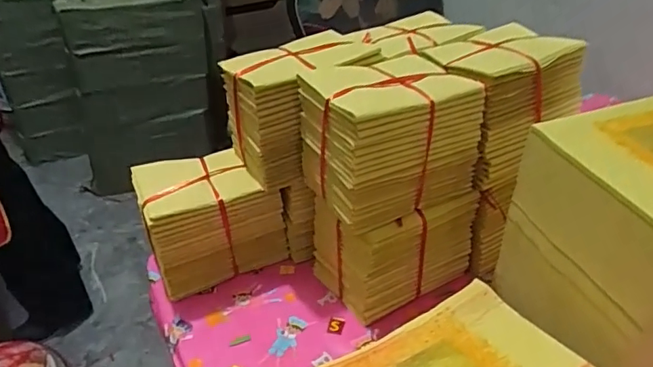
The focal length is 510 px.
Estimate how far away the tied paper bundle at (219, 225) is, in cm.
68.9
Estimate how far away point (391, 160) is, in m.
0.509
